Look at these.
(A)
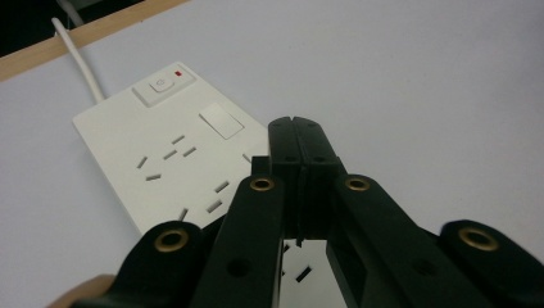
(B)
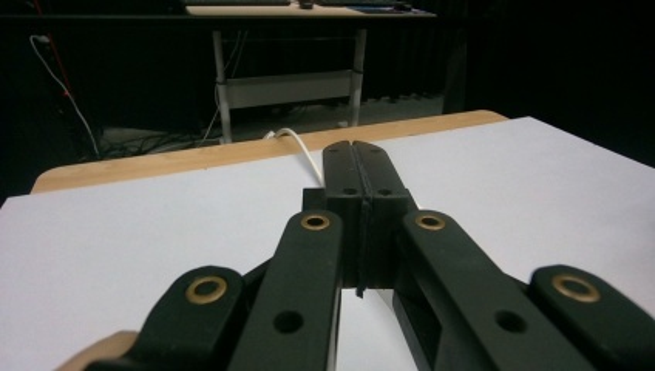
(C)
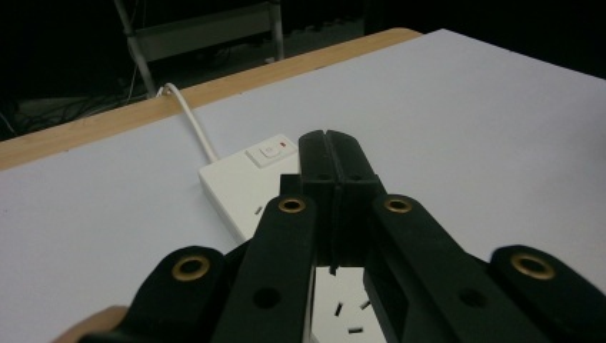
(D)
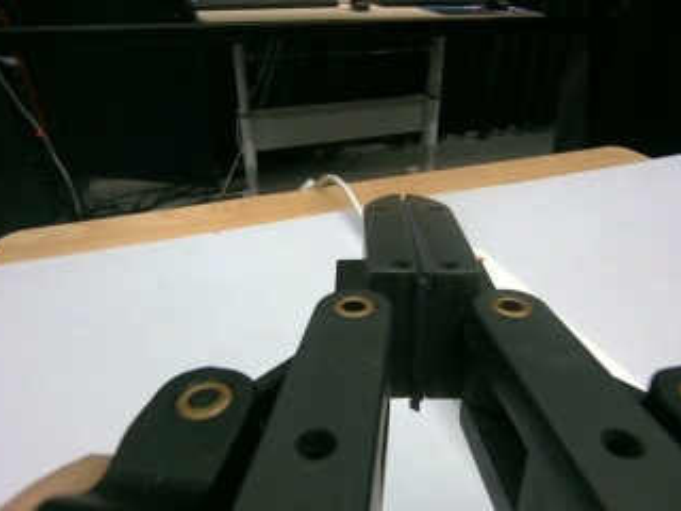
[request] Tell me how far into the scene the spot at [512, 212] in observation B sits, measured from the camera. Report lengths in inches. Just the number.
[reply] 15.0
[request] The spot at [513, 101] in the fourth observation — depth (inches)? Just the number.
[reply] 97.4
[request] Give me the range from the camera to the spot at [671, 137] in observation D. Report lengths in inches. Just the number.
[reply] 40.6
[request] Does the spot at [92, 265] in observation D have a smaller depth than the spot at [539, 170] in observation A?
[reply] no
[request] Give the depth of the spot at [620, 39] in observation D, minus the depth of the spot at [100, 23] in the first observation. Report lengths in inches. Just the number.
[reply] 31.6
